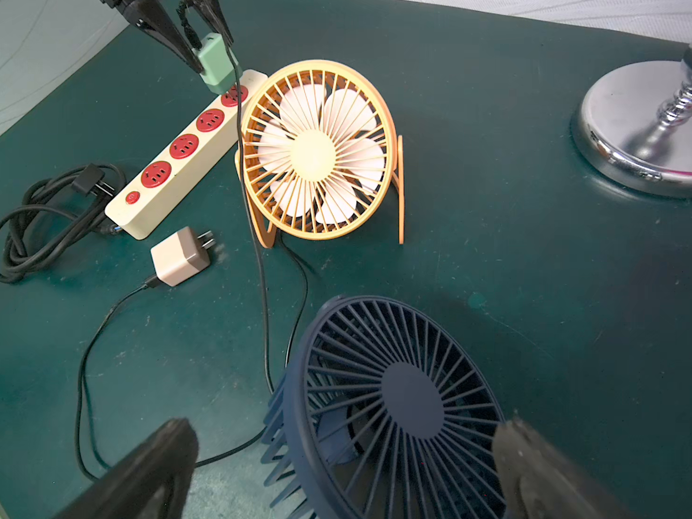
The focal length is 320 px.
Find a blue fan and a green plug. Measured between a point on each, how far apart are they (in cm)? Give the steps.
Blue fan: pixel (395, 412), depth ≈ 15.8 cm
Green plug: pixel (217, 64), depth ≈ 35.8 cm
Offset across the image ≈ 32.2 cm
Depth offset = 35.8 − 15.8 = 20.0 cm
Total distance = √(offset across the image² + depth offset²) = √(32.2² + 20.0²) = 37.9 cm
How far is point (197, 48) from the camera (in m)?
0.344
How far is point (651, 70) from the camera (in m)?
0.326
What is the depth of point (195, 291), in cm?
32.8
